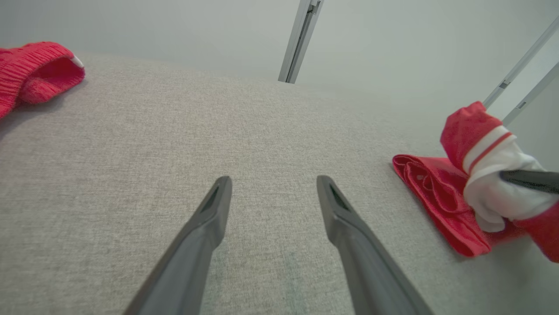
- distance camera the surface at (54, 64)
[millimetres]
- 184 mm
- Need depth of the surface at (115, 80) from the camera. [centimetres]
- 24.0 cm
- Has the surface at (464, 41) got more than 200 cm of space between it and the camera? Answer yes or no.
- no
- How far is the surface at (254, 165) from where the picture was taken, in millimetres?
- 195 mm
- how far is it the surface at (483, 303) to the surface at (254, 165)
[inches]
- 9.0 in
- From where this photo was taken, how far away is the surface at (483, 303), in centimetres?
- 17.0 cm
